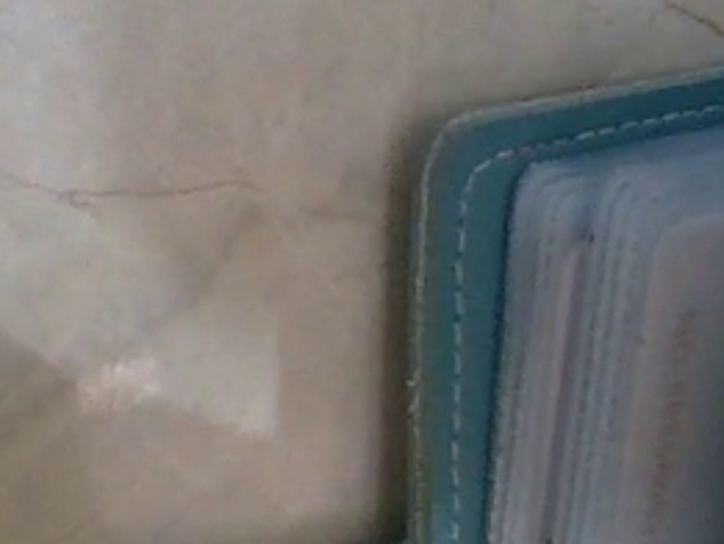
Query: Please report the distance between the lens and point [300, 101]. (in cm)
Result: 9 cm
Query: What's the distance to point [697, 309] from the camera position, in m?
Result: 0.10 m
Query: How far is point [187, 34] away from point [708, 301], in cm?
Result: 5 cm
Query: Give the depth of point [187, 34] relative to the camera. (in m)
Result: 0.08 m
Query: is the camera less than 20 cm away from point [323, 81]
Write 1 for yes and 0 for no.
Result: 1
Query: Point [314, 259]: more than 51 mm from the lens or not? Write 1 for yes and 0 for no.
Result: 1
